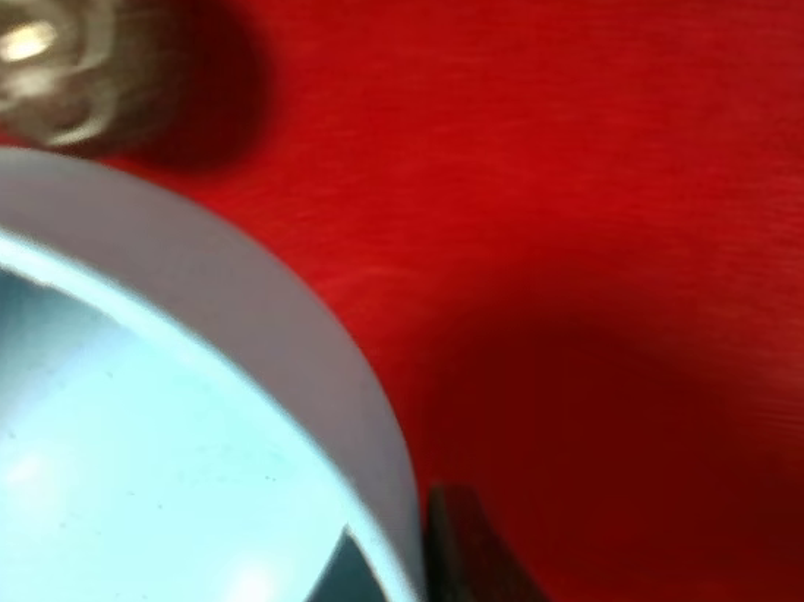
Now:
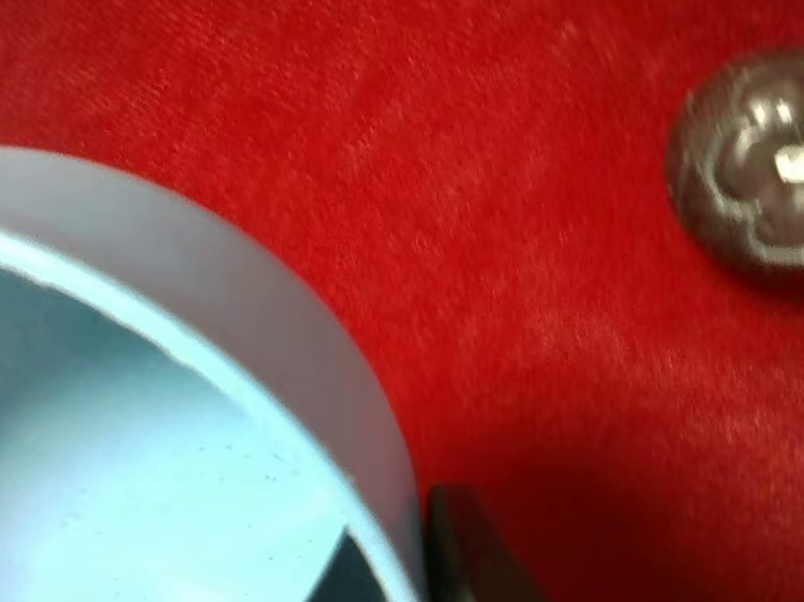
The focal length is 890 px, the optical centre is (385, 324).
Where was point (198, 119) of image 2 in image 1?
out of view
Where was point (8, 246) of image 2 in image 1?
on the gripper
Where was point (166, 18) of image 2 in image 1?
out of view
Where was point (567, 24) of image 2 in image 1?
out of view
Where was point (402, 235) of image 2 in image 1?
out of view
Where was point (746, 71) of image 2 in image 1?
out of view
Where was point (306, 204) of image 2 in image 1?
out of view
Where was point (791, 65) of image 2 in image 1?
out of view
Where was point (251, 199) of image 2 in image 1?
out of view
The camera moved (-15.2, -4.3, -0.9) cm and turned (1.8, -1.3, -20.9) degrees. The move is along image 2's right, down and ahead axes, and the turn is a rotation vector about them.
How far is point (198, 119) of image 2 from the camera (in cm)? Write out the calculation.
In image 1: out of view, so can't triangulate
Depth ≈ 30.4 cm
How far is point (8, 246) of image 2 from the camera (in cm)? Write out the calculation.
In image 1: it moves with the camera, so can't triangulate
Depth ≈ 7.6 cm
